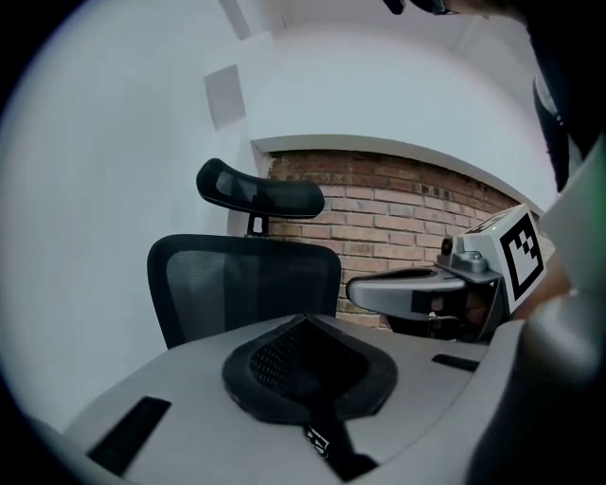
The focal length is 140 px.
From the camera, point (370, 123) is more distant than point (198, 249) by 9.8 centimeters.
The distance of point (198, 249) from point (245, 290) is about 17.5 centimeters.
Point (317, 287) appears at a camera distance of 46.2 centimeters.
For point (397, 236) versus point (185, 269), closer to the camera is point (185, 269).
